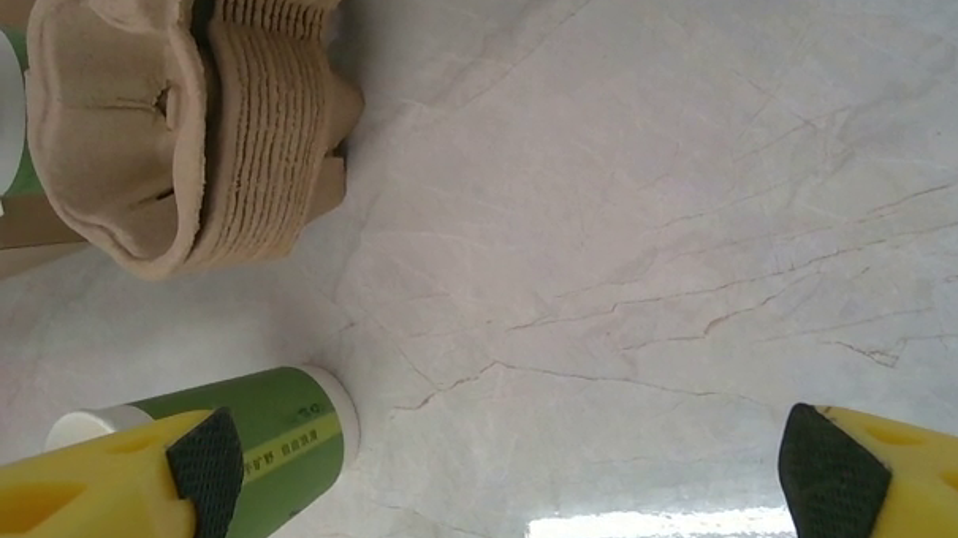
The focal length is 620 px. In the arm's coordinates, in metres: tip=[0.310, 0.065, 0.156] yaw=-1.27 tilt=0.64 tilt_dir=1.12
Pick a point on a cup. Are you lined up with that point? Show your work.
Cup: pixel (285, 439)
Spot straight below the gripper: (706, 289)
Error right in the image: about -0.168 m
Error up in the image: about -0.070 m
Image right, in the arm's axes = (cos(yaw), sin(yaw)) = (cos(-1.27), sin(-1.27)) = (0.296, -0.955)
Image up, in the arm's axes = (-sin(yaw), cos(yaw)) = (0.955, 0.296)
Move = error right * image right + error up * image up = -0.168 * (0.296, -0.955) + (-0.070) * (0.955, 0.296) = (-0.117, 0.140) m
Goal = tip + move = (0.310, 0.065) + (-0.117, 0.140) = (0.193, 0.205) m
Distance to move = sqrt((-0.117)^2 + 0.140^2) = 0.182 m
Lined up (within 0.02 m)? 0.182 >= 0.02, so no
